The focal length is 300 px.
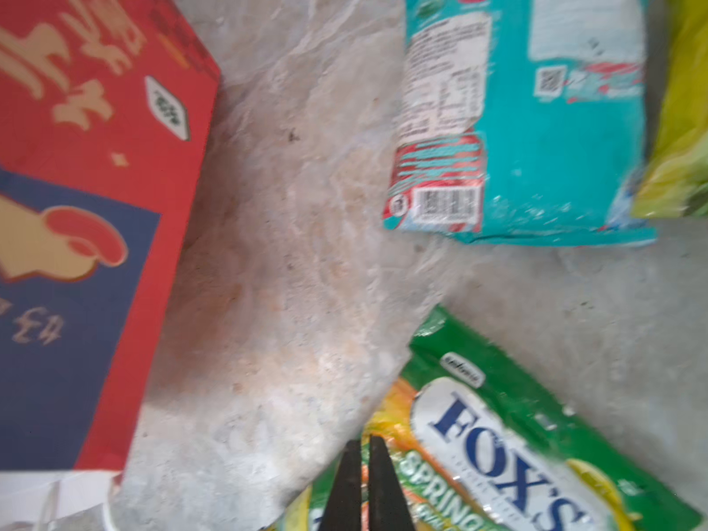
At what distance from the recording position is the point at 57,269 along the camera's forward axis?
4.55 inches

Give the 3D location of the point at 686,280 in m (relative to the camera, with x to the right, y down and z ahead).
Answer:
(0.168, 0.007, 0.141)

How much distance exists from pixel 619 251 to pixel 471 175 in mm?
88

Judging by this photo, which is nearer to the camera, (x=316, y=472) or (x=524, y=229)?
(x=524, y=229)

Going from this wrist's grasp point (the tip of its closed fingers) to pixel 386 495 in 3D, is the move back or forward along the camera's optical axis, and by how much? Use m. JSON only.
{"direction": "back", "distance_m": 0.026}

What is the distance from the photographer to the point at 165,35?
0.20m

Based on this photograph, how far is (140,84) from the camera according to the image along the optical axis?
0.555ft

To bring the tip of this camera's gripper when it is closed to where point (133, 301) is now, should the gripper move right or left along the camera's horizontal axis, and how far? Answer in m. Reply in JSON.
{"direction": "left", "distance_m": 0.102}

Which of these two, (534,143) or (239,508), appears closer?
(534,143)

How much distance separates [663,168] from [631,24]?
71mm

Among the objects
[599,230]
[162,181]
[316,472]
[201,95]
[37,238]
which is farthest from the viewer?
[201,95]

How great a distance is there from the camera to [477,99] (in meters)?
0.16

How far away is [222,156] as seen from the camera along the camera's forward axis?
248 millimetres

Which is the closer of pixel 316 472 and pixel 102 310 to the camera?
pixel 102 310

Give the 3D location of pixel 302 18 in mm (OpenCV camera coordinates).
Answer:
(-39, -179, 244)

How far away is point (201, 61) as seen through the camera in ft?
0.75

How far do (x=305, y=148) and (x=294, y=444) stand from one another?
0.19 m

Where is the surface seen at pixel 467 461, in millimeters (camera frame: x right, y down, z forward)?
(55, 89, 138)

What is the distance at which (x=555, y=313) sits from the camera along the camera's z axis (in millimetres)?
157

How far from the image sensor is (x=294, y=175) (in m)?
0.22

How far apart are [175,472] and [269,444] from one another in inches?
3.24

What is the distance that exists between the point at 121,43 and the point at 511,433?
0.27 meters

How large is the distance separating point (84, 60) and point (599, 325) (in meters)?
0.28

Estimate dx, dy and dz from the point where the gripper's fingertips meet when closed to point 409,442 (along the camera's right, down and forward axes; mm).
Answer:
(24, 30, 56)

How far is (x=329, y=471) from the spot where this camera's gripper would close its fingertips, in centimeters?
10.7

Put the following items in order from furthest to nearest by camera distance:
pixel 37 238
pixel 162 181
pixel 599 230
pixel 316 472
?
pixel 316 472 > pixel 162 181 > pixel 599 230 > pixel 37 238

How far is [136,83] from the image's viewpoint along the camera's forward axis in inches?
6.58
